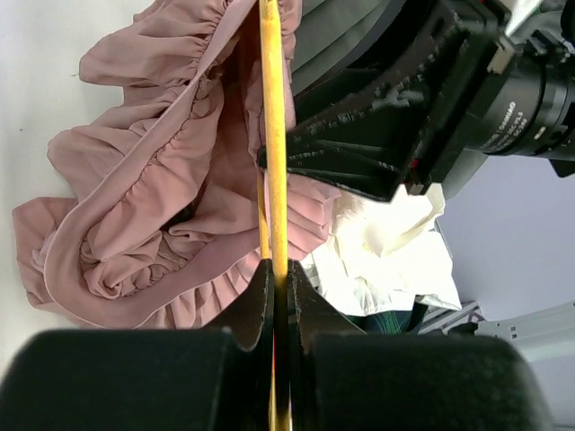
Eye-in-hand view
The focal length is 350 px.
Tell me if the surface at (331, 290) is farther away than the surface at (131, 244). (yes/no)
Yes.
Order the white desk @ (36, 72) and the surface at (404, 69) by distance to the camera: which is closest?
surface at (404, 69)
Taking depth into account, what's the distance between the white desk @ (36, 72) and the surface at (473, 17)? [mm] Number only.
484
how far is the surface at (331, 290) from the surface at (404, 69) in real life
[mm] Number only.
259
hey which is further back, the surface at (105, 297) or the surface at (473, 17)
surface at (105, 297)
